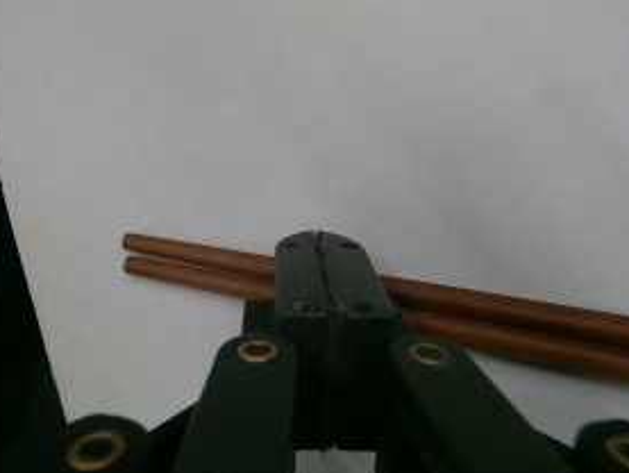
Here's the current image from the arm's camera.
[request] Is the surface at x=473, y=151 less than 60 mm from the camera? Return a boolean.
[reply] False
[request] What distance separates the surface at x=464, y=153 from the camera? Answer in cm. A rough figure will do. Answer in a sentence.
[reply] The surface at x=464, y=153 appears at a camera distance of 13 cm.
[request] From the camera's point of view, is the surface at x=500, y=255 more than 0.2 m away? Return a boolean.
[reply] False
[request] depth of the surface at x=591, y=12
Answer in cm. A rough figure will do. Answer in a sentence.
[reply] From the lens, the surface at x=591, y=12 is about 14 cm away.
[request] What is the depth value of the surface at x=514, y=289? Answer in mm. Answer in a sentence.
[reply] The depth of the surface at x=514, y=289 is 112 mm.
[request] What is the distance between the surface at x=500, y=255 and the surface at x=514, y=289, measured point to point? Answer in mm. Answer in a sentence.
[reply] The actual distance between the surface at x=500, y=255 and the surface at x=514, y=289 is close to 8 mm.
